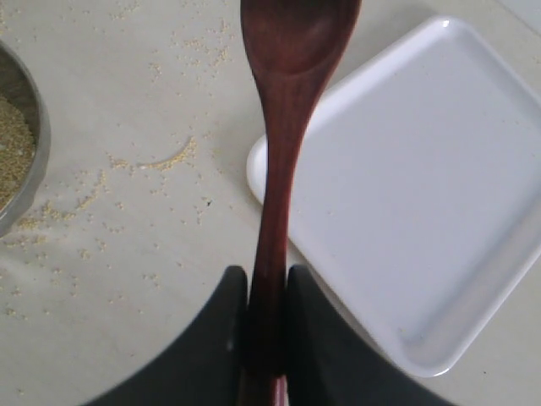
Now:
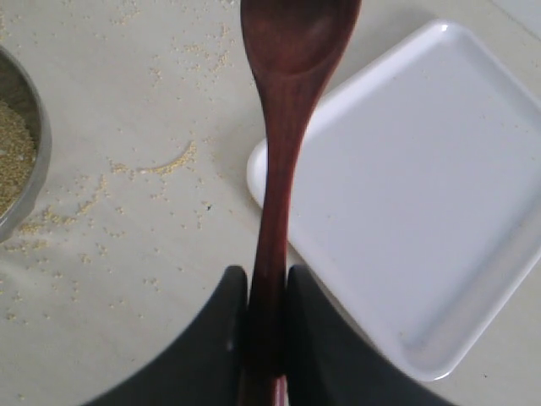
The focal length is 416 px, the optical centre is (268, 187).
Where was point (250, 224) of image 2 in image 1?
[250, 220]
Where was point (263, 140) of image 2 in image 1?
[263, 137]
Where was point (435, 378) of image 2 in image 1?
[435, 374]
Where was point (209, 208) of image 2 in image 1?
[209, 204]
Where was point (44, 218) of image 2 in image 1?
[43, 213]
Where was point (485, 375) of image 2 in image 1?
[484, 372]
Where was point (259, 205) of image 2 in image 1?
[260, 202]
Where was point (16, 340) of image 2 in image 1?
[15, 335]
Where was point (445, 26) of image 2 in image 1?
[447, 22]
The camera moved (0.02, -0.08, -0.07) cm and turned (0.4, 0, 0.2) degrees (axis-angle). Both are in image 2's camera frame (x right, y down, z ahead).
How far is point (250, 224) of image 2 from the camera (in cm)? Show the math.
Same point in image 1: (250, 220)
Lens distortion: small
Corrected for the turn = (250, 220) rotated by (-0.4, 0, -0.2) degrees = (250, 223)
Parallax in y = 223 − 224 = -1 px, too small to triangulate
Depth ≈ 28.8 cm
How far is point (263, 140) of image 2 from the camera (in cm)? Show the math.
Same point in image 1: (263, 137)
Lens distortion: small
Corrected for the turn = (263, 137) rotated by (-0.4, 0, -0.2) degrees = (263, 140)
Parallax in x = 263 − 263 = 0 px, too small to triangulate
Depth ≈ 30.4 cm
